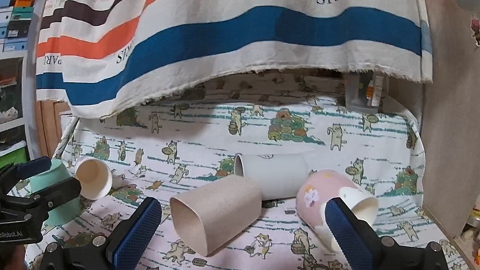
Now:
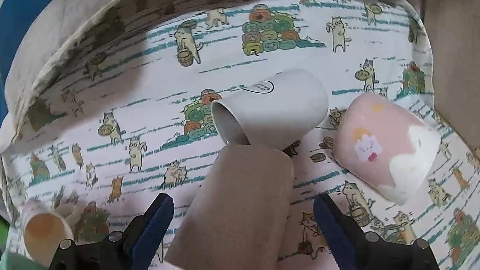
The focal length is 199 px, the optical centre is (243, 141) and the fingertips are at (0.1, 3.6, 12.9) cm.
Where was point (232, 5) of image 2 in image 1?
[269, 105]
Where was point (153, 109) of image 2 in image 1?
[202, 152]
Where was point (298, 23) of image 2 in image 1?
[307, 125]
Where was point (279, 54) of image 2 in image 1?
[290, 143]
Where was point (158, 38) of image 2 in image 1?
[221, 111]
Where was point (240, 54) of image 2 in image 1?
[265, 137]
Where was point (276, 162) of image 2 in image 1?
[248, 188]
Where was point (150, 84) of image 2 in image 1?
[207, 136]
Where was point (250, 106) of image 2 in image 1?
[256, 165]
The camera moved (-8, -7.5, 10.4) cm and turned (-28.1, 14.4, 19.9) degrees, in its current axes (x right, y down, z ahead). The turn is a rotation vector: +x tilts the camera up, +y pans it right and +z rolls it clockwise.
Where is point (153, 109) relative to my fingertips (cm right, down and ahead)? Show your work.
Match in image 1: (202, 152)
Lens distortion: too large to triangulate
Depth ~ 24.6 cm
Right of the camera ~ -12.2 cm
Down from the camera ~ -4.4 cm
From the fingertips = (right, down, depth) - fingertips = (-12.2, -4.4, 24.6) - (0.1, 3.6, 12.9) = (-12.3, -8.0, 11.7) cm
Between the fingers? no
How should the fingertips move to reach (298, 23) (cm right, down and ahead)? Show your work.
Match in image 1: (307, 125)
Lens distortion: too large to triangulate
Depth ~ 20.8 cm
Right of the camera ~ 6.8 cm
Down from the camera ~ -14.6 cm
From the fingertips = (right, down, depth) - fingertips = (6.8, -14.6, 20.8) - (0.1, 3.6, 12.9) = (6.7, -18.2, 7.9) cm
Between the fingers? no
